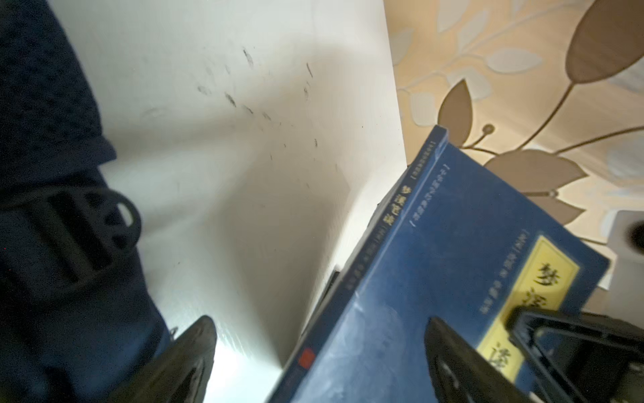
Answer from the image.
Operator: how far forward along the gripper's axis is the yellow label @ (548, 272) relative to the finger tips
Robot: Around 5.0 cm forward.
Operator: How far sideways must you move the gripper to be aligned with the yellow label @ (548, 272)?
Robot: Should be 15.1 cm right.
